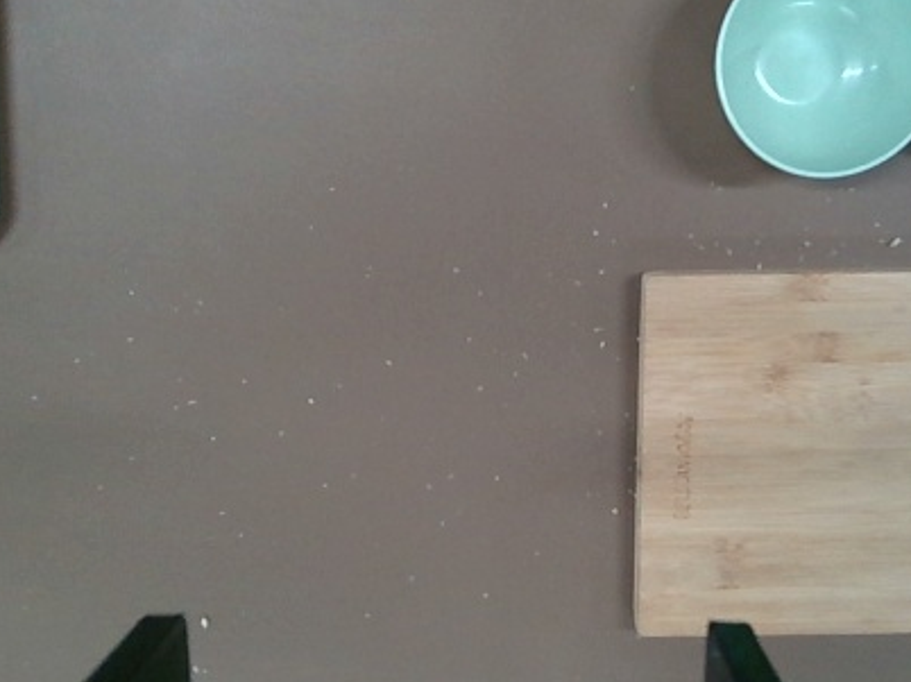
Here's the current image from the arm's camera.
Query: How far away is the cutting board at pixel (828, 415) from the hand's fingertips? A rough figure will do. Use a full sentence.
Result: The distance separating the cutting board from the fingertips is 42 cm.
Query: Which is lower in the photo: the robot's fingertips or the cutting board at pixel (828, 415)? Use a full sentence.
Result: In the photo, the robot's fingertips appear lower than the cutting board at pixel (828, 415).
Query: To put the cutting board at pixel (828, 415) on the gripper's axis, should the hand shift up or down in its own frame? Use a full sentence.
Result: For pointing at the cutting board at pixel (828, 415), the required vertical shift in the tool frame is down.
